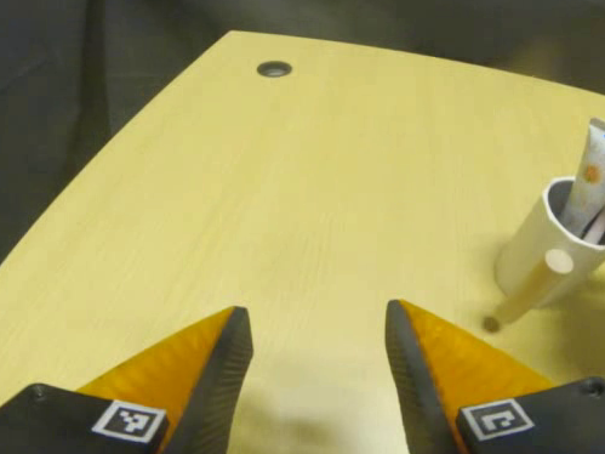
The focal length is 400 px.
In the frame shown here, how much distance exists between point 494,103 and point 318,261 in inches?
18.20

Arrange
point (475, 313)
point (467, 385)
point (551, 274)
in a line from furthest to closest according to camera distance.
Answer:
1. point (475, 313)
2. point (551, 274)
3. point (467, 385)

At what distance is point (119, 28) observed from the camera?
0.85 metres

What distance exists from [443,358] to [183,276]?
283mm

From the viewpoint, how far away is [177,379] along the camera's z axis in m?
0.11

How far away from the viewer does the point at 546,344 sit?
0.30m

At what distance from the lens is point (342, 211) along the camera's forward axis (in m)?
0.42

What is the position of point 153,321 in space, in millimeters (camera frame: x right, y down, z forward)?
(-130, 100, 316)

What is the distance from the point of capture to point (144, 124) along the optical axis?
0.51m

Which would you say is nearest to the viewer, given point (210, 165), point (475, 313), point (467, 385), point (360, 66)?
point (467, 385)

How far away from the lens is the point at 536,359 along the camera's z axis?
290mm

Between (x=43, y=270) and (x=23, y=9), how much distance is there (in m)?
0.59

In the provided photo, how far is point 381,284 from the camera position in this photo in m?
0.35

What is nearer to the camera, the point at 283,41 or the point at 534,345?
the point at 534,345

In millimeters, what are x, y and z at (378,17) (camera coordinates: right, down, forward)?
(165, -503, 697)

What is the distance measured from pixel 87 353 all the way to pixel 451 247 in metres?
0.37

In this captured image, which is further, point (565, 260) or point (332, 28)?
point (332, 28)

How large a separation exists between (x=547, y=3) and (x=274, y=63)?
599mm

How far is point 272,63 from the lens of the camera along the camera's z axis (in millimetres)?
635

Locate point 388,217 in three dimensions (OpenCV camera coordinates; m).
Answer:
(0.093, -0.009, 0.411)

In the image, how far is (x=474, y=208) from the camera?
16.55 inches

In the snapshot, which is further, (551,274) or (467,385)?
(551,274)

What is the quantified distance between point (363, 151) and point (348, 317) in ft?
0.84
